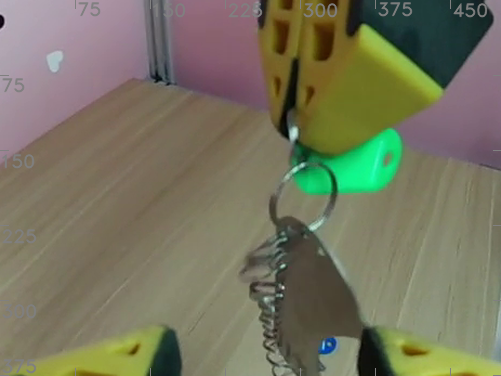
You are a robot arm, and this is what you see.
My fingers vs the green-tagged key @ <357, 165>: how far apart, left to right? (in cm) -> 2.5 centimetres to the right
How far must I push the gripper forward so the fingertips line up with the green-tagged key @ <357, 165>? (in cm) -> about 5.6 centimetres
